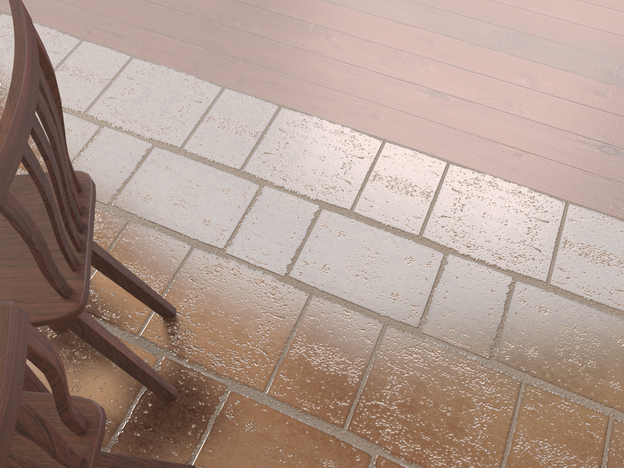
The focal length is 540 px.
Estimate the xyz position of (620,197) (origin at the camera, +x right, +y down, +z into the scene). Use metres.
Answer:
(1.31, -0.15, 2.29)

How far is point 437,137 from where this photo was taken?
2.45m

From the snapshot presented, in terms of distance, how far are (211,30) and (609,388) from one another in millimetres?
2416

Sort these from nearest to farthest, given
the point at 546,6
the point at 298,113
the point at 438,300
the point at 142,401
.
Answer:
the point at 142,401 → the point at 438,300 → the point at 298,113 → the point at 546,6

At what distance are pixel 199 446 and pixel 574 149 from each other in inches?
78.4

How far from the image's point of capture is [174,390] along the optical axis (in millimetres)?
1864

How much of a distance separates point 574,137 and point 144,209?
1.93 metres

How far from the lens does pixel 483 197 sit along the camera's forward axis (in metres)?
2.29

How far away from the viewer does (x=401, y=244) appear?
2.18 m

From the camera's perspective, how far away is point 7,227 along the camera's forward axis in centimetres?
123

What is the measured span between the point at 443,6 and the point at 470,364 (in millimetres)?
1948

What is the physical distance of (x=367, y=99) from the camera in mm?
2568

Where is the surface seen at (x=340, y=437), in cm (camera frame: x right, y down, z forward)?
(10, 68, 181)

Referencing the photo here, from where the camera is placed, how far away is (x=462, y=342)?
198cm

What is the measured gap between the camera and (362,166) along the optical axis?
2371 mm

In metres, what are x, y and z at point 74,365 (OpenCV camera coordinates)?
(-0.85, 0.47, 1.93)

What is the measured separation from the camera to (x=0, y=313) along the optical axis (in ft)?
2.07

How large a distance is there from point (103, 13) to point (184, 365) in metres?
2.00

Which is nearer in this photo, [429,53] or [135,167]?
[135,167]

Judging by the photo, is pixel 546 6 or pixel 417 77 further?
pixel 546 6

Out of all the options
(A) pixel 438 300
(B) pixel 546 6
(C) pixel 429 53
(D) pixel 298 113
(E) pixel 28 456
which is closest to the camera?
(E) pixel 28 456

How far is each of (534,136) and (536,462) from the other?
1401 millimetres
